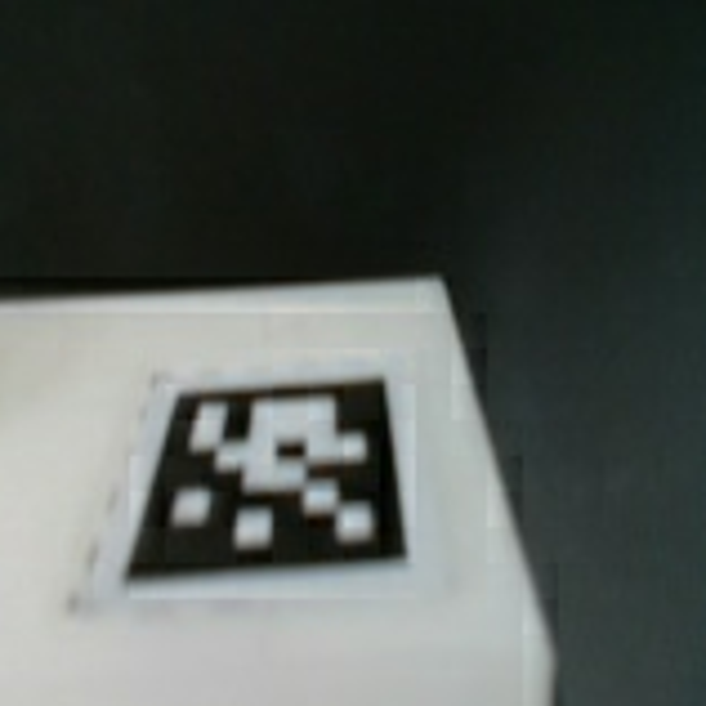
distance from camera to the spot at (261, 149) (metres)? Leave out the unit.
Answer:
0.102
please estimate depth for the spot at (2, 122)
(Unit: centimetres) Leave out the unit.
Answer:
9.8
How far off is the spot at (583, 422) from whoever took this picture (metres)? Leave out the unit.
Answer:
0.114
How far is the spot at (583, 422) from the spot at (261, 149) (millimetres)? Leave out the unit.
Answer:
57
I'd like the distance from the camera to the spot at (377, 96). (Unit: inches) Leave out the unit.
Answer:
4.0
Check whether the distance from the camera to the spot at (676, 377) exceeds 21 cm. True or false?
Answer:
false
